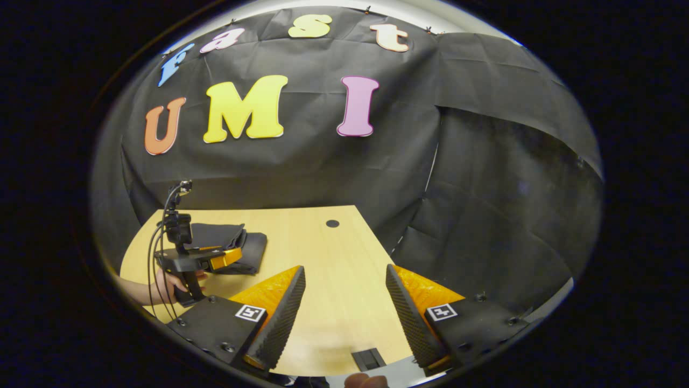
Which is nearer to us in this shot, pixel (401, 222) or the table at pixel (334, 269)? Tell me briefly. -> The closer one is the table at pixel (334, 269).
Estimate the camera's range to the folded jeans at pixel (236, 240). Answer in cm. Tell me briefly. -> It's 48 cm away.
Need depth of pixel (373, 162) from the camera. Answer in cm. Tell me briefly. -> Pixel (373, 162) sits about 78 cm away.
